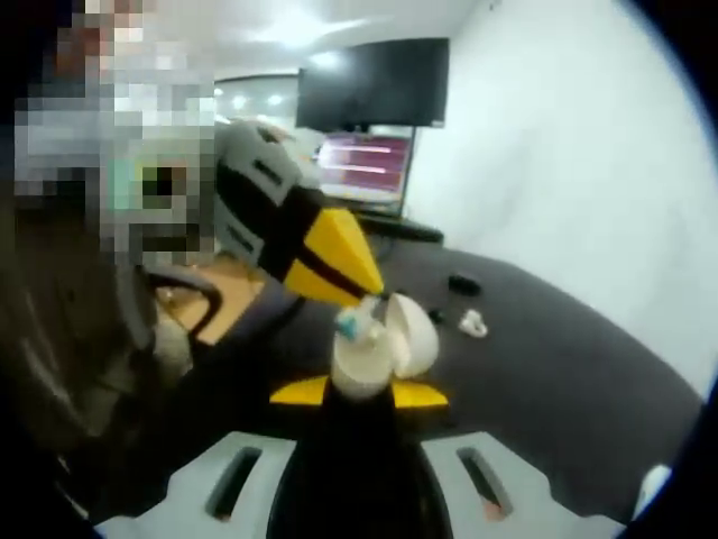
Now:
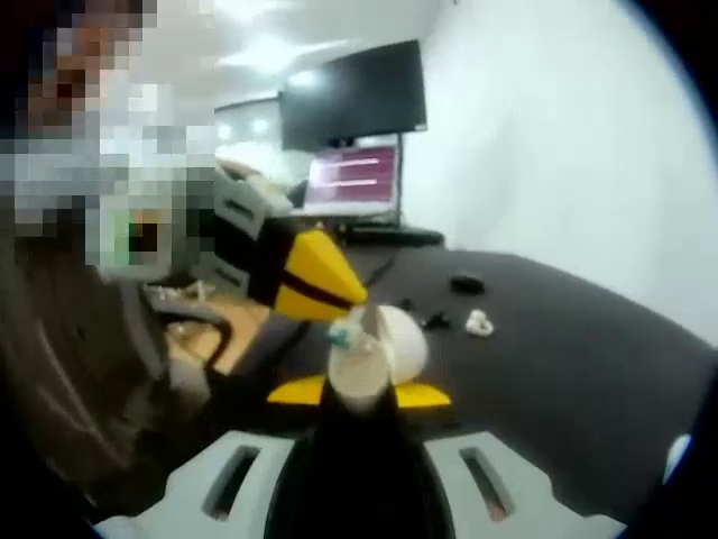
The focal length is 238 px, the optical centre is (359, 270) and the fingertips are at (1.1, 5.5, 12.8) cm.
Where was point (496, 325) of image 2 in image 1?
[490, 329]
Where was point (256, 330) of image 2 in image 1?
[248, 304]
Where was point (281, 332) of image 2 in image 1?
[271, 311]
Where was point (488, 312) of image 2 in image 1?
[483, 315]
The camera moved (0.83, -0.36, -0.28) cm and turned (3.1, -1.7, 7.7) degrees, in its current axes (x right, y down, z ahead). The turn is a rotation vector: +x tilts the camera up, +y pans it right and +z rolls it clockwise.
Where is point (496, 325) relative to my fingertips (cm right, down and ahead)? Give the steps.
In image 1: (490, 329)
Lens distortion: too large to triangulate
Estimated depth ≈ 21.9 cm
Right of the camera ≈ 14.7 cm
Down from the camera ≈ 5.9 cm
Offset = (right, down, depth) − fingertips = (14.7, 5.9, 21.9) − (1.1, 5.5, 12.8) = (13.6, 0.4, 9.1) cm
Between the fingers? no
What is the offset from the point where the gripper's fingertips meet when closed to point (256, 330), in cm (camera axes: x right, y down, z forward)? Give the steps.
In image 1: (248, 304)
Lens distortion: small
With the camera's turn undone = (248, 304) rotated by (-3.1, 1.7, -7.7) degrees = (262, 331)
Shift in x = 262 − 256 = 6 px, too small to triangulate
Estimated depth ≈ 20.4 cm
Right of the camera ≈ -9.6 cm
Down from the camera ≈ 5.6 cm
Offset = (right, down, depth) − fingertips = (-9.6, 5.6, 20.4) − (1.1, 5.5, 12.8) = (-10.7, 0.1, 7.6) cm
Between the fingers? no
